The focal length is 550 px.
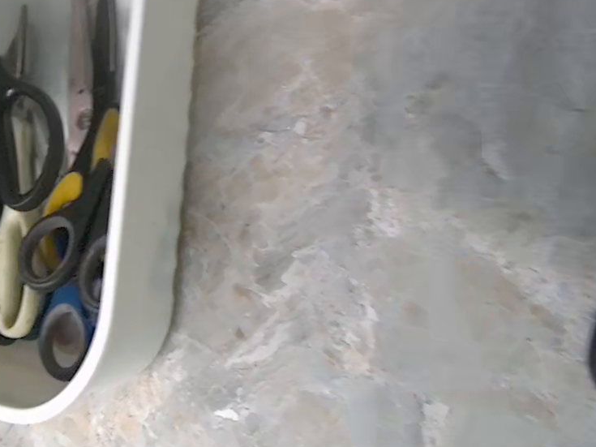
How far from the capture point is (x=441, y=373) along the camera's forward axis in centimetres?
21.6

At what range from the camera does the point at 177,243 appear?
25.9 cm

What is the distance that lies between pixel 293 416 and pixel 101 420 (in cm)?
10.0

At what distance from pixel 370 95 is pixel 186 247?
0.326 feet

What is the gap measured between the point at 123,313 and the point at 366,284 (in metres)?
0.094

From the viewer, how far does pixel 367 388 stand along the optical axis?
0.731 feet

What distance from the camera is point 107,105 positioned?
268 millimetres

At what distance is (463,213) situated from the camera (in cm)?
22.2

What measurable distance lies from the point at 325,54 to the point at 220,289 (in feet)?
0.345

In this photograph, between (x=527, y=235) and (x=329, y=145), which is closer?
(x=527, y=235)

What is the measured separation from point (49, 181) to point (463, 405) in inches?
7.40

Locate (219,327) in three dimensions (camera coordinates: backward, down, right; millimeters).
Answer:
(-246, 43, -36)

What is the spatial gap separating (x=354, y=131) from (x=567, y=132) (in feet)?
0.223

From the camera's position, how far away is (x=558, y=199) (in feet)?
0.703

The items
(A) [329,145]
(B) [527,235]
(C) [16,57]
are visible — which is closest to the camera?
(B) [527,235]

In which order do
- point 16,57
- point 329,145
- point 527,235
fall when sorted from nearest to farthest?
point 527,235 < point 329,145 < point 16,57

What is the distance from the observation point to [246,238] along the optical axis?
0.248 meters

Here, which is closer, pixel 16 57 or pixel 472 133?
pixel 472 133

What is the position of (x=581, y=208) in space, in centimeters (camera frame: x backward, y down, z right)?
(-21.2, -0.5, 8.5)

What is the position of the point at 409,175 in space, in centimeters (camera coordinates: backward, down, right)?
(-23.0, -1.7, 3.8)

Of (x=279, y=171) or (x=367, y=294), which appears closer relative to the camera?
(x=367, y=294)

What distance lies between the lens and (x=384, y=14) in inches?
9.56

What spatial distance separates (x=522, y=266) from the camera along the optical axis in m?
0.214
